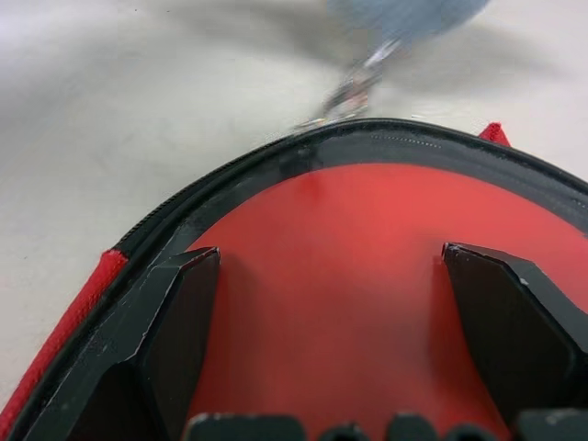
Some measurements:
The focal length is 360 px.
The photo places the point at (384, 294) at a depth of 10 cm.
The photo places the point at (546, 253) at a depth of 11 cm.
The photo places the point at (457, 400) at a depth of 8 cm.
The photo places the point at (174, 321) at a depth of 7 cm.
